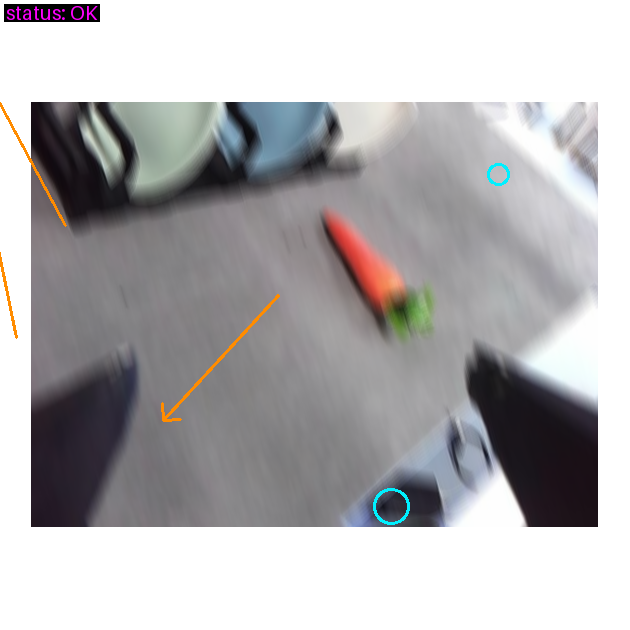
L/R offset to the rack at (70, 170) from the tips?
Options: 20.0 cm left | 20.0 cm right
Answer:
20.0 cm left
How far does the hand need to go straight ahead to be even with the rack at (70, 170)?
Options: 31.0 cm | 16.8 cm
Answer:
31.0 cm
